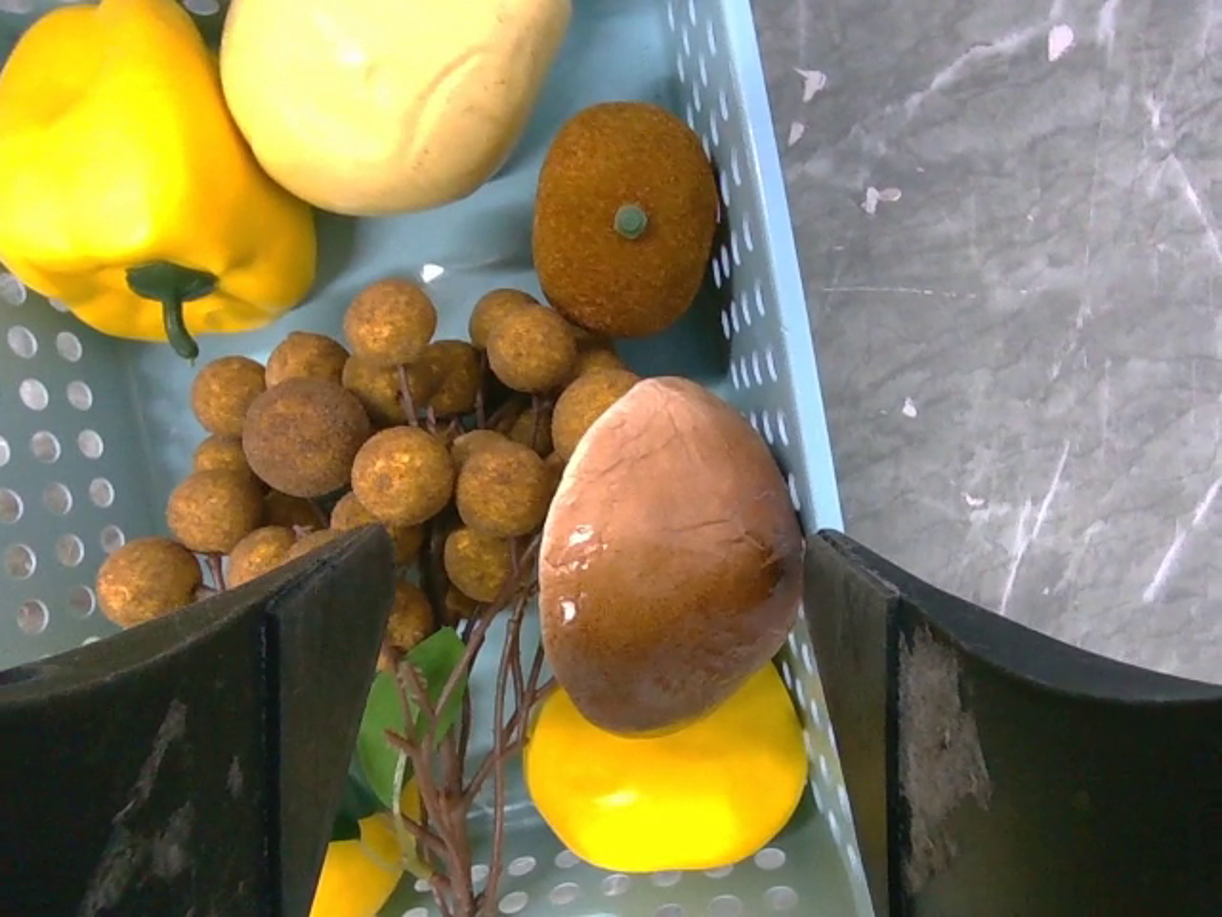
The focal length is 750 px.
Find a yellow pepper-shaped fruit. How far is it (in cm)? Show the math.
Pixel: (694, 797)
Edges: (529, 792), (803, 758)
Size in pixels = √((803 - 529)² + (792 - 758)²) = 276 px
Actual size ≈ 7.1 cm
Depth = focal length · actual size / size in pixels = 750 · 7.1 / 276 = 19.3 cm
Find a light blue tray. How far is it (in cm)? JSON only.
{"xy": [100, 434], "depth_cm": 22.5}
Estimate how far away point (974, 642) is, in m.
0.08
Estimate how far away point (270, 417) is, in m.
0.17
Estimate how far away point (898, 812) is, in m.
0.10
